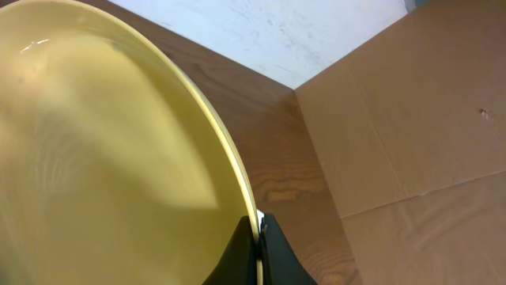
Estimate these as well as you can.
### Relative to the hand, does the pale yellow plate seen at [103, 159] fall on the left or right? Format: JSON
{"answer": "left"}

### Would moving the gripper 0.05 metres in its pointing direction leave it still before the pale yellow plate seen at [103, 159]? Format: JSON
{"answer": false}

